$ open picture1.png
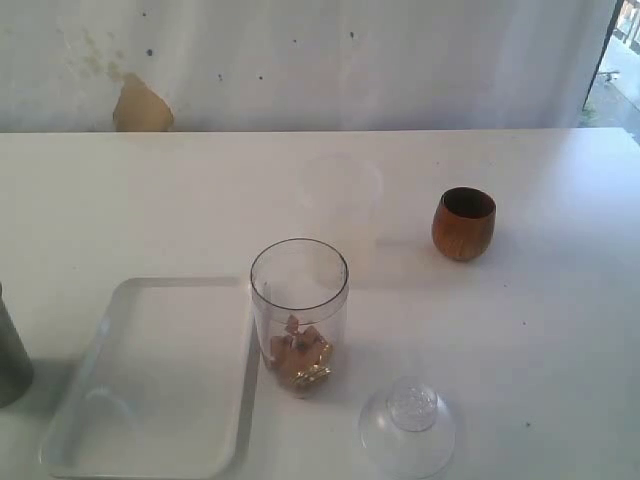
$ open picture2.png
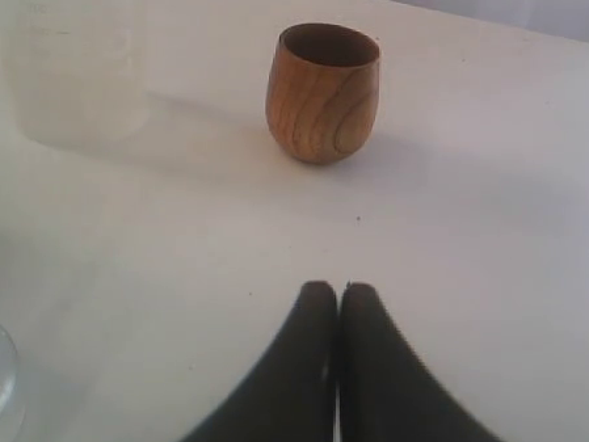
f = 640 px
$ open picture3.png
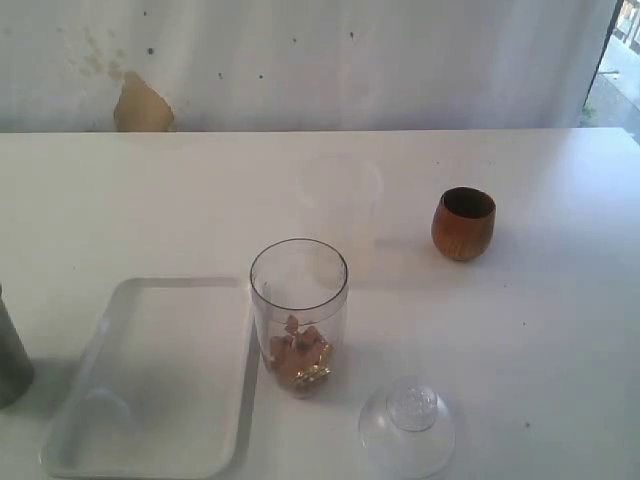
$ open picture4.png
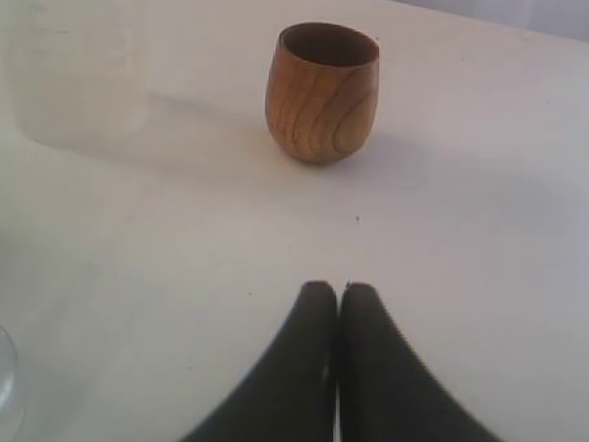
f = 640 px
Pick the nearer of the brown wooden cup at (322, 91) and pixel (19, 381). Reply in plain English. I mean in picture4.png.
Pixel (19, 381).

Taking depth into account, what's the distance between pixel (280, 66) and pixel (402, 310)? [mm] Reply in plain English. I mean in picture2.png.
That's roughly 170 mm.

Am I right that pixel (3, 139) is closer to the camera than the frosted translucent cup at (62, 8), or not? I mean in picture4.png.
no

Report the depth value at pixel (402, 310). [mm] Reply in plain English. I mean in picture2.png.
Somewhere near 347 mm.

